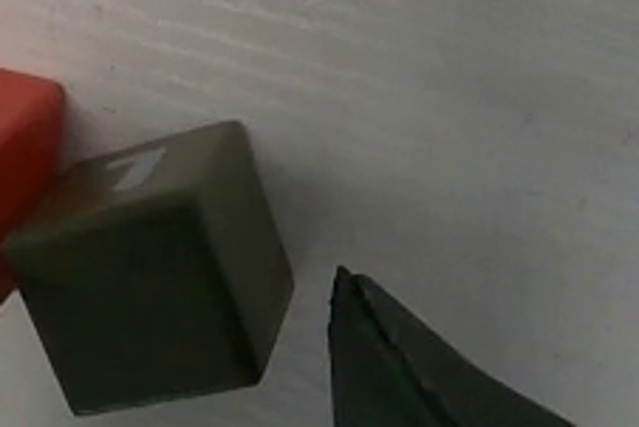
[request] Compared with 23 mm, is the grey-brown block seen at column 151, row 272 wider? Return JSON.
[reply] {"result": true}
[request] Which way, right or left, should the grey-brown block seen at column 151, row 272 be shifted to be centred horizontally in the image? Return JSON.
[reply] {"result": "right"}
